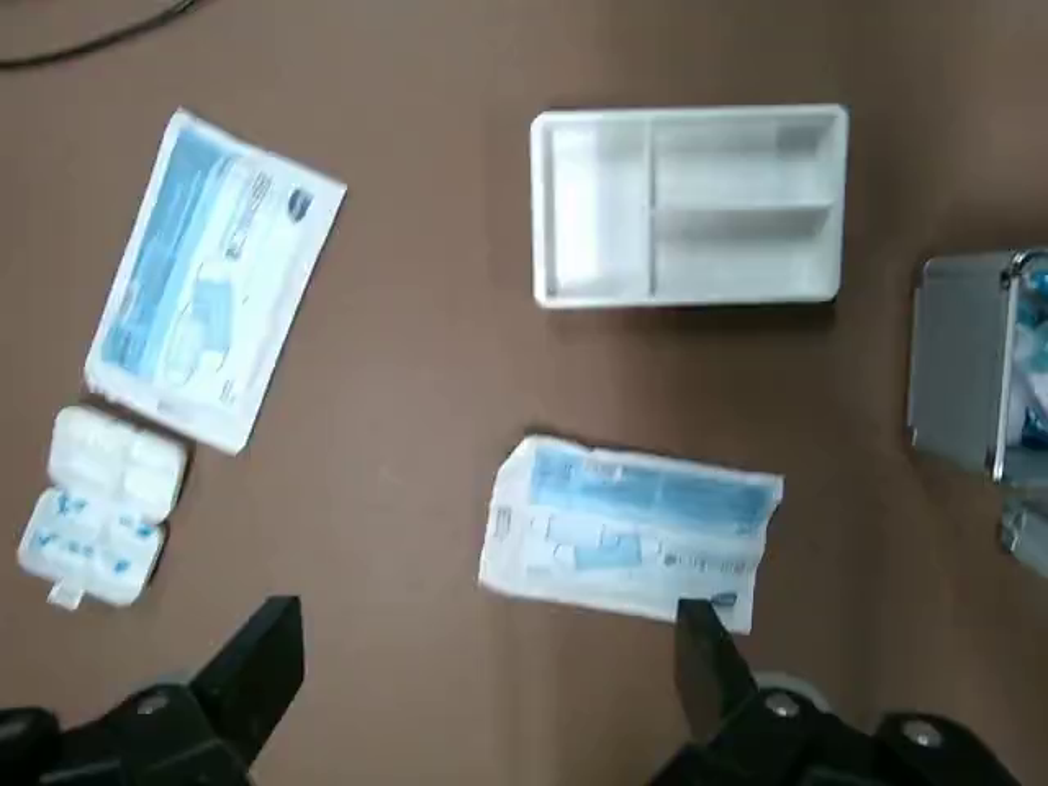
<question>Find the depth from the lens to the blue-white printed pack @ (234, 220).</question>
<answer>about 51.3 centimetres</answer>
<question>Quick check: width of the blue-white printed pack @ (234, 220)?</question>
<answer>about 14.5 centimetres</answer>
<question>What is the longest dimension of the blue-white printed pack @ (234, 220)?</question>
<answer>about 24.5 centimetres</answer>
